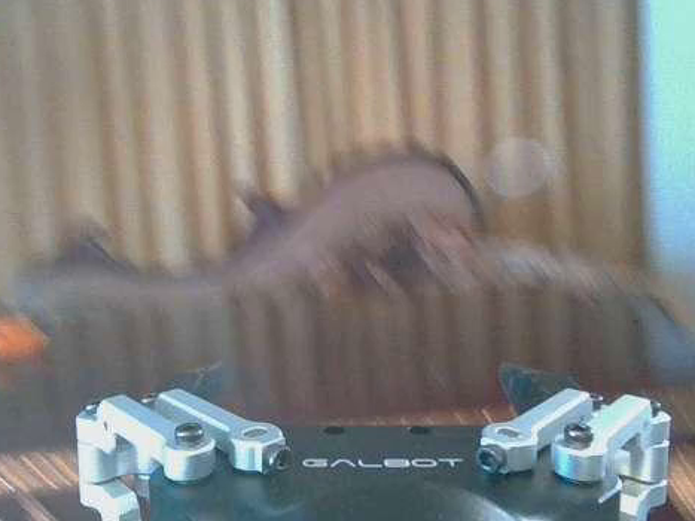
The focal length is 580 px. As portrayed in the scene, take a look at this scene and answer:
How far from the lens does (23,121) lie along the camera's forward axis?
2095mm

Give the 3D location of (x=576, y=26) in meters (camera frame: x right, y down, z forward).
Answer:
(0.830, -0.851, 2.088)

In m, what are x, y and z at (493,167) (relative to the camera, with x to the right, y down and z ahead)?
(0.545, -0.350, 2.183)

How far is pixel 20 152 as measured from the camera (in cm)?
211.0

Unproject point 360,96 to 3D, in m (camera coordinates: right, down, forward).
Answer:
(0.049, -0.609, 2.136)

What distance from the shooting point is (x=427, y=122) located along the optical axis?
2.152 m

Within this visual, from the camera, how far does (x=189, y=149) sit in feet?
7.076

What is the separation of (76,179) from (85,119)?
8.84 inches

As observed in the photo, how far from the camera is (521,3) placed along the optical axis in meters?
2.094

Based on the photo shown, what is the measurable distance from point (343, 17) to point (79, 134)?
106.9 cm

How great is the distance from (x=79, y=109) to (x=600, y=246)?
6.556 ft

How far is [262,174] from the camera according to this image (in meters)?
2.167

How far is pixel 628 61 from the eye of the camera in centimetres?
206.9

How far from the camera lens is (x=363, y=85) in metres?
2.128

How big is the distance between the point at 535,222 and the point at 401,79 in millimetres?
726

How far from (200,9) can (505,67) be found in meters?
1.135

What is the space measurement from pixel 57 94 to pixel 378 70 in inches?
46.83

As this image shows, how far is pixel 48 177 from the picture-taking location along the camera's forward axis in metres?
2.133
